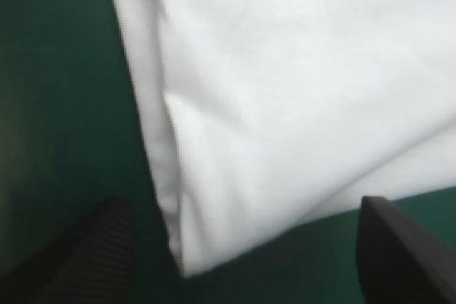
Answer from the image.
gripper to the fabric @ x=327, y=56: go left or go right? Tell me briefly.
Answer: Relative to my fingers, the fabric @ x=327, y=56 is on my right.
If the gripper moves 5.9 cm in the direction it points, is it still short of the fabric @ x=327, y=56, or not? True or false?
Answer: false
